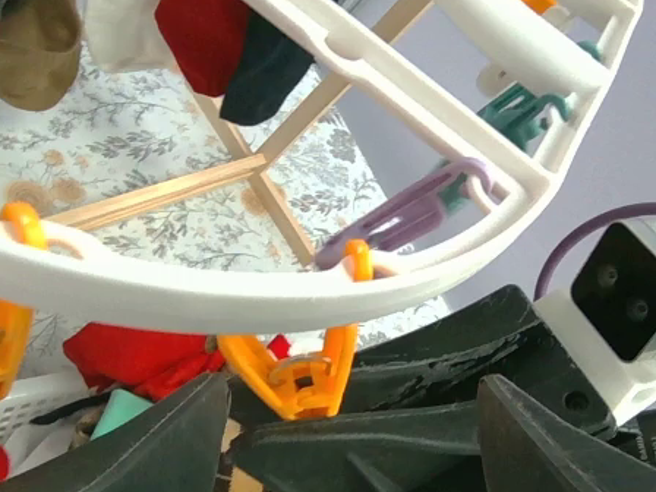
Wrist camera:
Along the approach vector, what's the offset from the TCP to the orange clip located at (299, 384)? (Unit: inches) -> 0.7
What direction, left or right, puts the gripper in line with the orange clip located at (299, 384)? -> left
